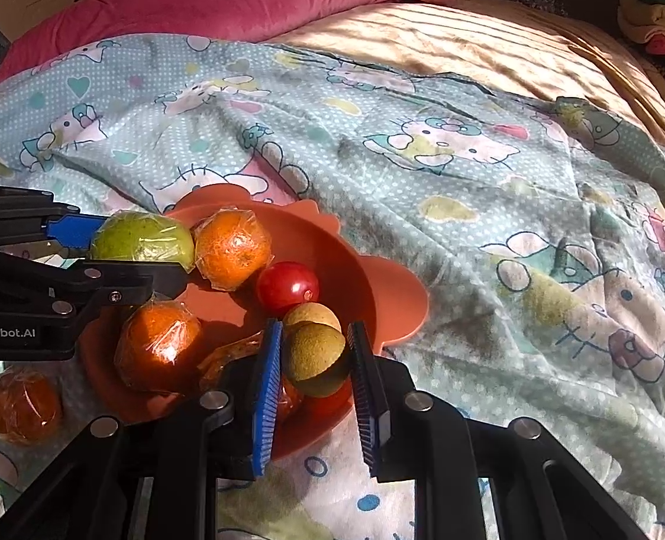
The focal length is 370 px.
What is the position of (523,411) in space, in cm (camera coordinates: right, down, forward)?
(7.5, 5.7, 12.1)

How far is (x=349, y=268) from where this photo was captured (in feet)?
0.549

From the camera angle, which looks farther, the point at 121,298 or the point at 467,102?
the point at 467,102

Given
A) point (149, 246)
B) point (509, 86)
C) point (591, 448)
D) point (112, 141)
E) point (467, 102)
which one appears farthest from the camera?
point (509, 86)

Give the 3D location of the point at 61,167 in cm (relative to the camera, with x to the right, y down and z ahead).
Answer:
(-25.2, -9.1, 25.9)

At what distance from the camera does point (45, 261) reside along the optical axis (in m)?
0.191

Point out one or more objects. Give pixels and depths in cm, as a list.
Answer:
- brown ball [316,358]: 10.7 cm

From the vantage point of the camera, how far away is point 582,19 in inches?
41.54

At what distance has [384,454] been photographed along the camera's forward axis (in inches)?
2.70

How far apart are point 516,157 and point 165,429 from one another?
0.293 meters

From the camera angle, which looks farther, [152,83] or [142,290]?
[152,83]

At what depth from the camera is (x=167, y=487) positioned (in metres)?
0.049

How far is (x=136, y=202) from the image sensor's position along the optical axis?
0.223 metres

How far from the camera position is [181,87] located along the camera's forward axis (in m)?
0.361

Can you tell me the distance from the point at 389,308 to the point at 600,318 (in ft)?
0.336

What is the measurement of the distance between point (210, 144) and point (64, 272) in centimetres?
17.9

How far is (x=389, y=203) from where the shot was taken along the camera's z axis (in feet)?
0.721

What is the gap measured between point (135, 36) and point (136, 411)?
442 millimetres
